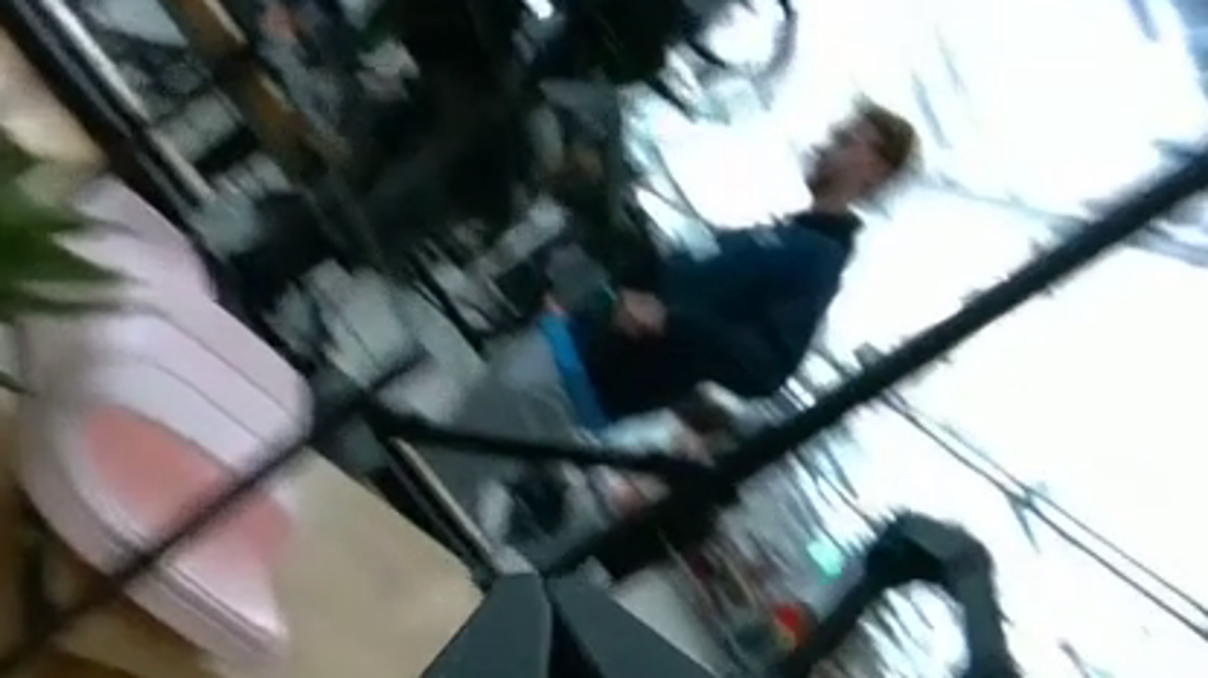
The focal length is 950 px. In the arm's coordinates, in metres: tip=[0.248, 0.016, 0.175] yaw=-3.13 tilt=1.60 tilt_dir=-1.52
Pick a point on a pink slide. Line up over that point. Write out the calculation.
Pink slide: at (167, 403)
Going straight down, the gripper lands: below the picture
Error right in the picture ~ -0.047 m
Error up in the picture ~ 0.206 m
Picture right, in the arm's axes = (cos(yaw), sin(yaw)) = (cos(-3.13), sin(-3.13)) = (-1.000, -0.012)
Picture up, in the arm's axes = (-sin(yaw), cos(yaw)) = (0.012, -1.000)
Move = error right * picture right + error up * picture up = -0.047 * (-1.000, -0.012) + 0.206 * (0.012, -1.000) = (0.049, -0.205) m
Goal = tip + move = (0.248, 0.016) + (0.049, -0.205) = (0.297, -0.189) m
Distance to move = sqrt(0.049**2 + (-0.205)**2) = 0.211 m
Already lined up (within 0.02 m)? 0.211 >= 0.02, so no
